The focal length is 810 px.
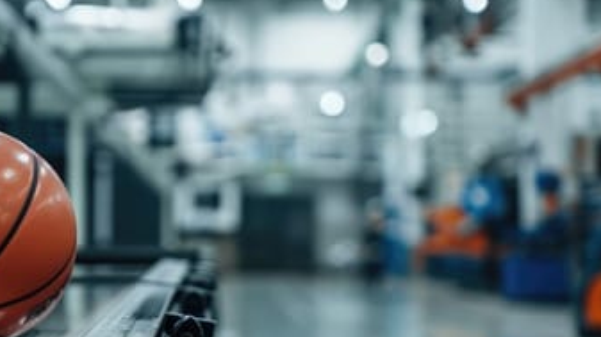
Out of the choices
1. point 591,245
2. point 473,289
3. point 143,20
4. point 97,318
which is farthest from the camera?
point 473,289

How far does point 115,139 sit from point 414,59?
11309 mm

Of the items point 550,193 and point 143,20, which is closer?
point 143,20

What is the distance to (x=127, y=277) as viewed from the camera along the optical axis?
11.7ft

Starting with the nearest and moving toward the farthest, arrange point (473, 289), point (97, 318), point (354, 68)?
point (97, 318), point (473, 289), point (354, 68)

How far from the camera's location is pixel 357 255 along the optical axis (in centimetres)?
1986

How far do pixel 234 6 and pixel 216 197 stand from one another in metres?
4.63

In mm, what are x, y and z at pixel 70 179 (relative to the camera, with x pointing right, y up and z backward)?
(-2098, -94, -7210)

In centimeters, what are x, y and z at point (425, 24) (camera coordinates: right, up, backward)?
(181, 211, -1222)

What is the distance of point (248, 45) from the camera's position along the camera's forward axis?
1920 cm

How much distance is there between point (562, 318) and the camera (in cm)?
1022

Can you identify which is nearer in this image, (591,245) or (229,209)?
(591,245)

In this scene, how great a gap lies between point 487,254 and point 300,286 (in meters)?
3.64

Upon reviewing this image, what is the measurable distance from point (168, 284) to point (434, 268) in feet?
50.3

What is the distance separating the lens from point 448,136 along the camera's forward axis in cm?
1882

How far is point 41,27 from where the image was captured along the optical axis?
5.87m

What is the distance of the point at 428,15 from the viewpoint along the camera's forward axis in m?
12.1

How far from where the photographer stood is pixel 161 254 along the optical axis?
3.86m

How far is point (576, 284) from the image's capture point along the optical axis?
8152 millimetres

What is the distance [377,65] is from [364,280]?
4.64 metres

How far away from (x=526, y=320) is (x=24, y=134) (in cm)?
673

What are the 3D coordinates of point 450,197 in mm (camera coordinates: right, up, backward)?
(3283, -645, -18233)

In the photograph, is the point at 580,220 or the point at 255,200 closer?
the point at 580,220
